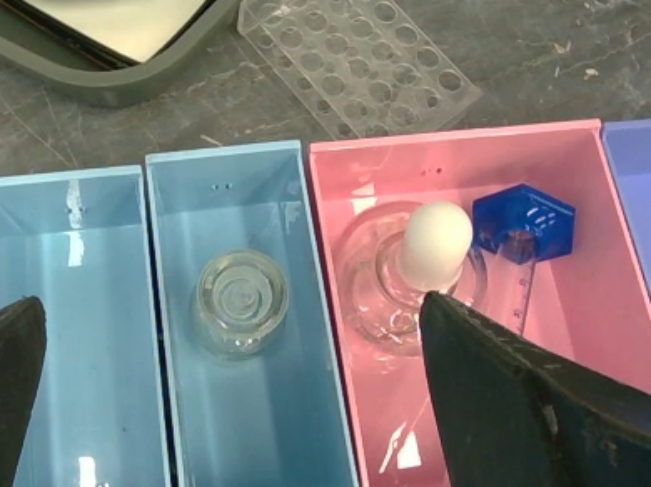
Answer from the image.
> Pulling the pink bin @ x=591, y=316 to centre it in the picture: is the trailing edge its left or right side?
right
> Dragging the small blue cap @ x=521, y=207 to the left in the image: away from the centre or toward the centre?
toward the centre
